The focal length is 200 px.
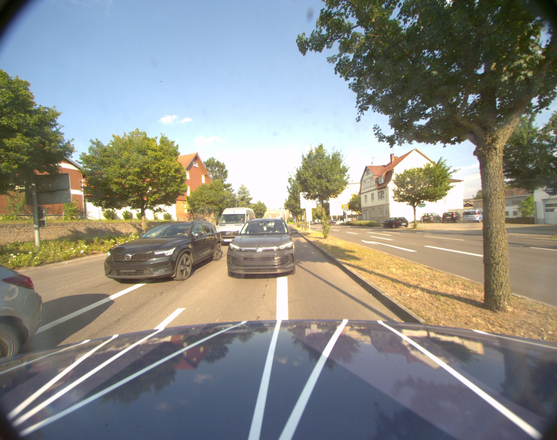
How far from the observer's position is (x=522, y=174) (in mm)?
11832

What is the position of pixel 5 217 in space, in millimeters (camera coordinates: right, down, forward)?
(-22032, -372, 15706)

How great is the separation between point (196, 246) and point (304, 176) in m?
8.10

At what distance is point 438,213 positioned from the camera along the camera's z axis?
32469mm

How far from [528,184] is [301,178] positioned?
13.5m

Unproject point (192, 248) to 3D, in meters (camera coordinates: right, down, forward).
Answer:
(-2.60, 0.78, 5.82)

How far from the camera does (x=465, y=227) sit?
21000 millimetres

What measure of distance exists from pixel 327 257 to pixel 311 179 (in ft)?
19.3

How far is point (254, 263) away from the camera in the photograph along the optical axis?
4635mm

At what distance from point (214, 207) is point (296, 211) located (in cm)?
1423

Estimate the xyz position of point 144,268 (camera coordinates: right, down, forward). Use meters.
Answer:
(-3.07, 1.04, 4.45)

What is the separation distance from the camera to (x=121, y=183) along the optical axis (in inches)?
500

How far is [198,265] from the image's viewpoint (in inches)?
240

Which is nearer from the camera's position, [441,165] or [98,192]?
[98,192]

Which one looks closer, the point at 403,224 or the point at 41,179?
the point at 41,179

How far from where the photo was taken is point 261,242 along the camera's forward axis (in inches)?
217

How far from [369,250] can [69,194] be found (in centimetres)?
1467

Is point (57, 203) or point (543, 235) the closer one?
point (57, 203)

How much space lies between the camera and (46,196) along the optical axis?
931 cm

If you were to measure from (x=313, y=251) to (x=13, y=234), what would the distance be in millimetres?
21127

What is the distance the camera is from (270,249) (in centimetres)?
482

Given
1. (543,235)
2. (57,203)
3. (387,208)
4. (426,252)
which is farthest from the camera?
(387,208)

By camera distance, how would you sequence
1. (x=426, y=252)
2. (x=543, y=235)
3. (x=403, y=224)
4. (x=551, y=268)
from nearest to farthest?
(x=551, y=268)
(x=426, y=252)
(x=543, y=235)
(x=403, y=224)
